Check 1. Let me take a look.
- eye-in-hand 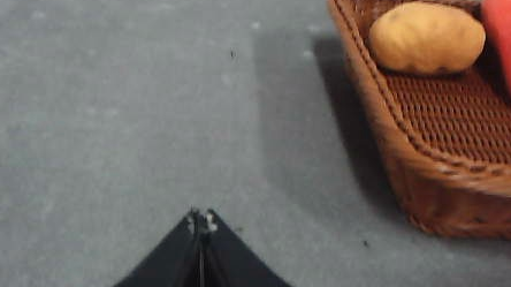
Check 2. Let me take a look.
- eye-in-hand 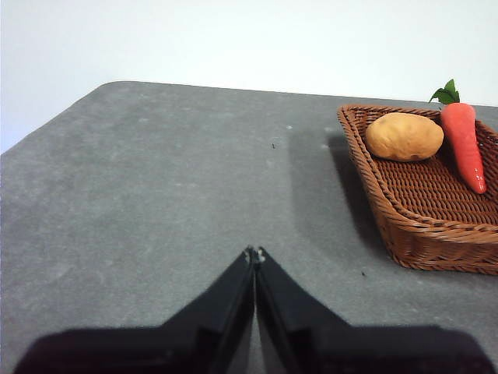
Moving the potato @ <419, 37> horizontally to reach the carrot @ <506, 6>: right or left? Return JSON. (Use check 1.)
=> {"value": "right"}
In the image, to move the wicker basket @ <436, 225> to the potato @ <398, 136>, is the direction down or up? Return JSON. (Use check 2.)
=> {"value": "up"}
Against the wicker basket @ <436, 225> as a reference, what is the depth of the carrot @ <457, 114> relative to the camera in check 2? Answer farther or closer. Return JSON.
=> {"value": "farther"}
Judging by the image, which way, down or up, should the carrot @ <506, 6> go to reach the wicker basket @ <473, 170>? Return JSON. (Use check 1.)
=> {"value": "down"}
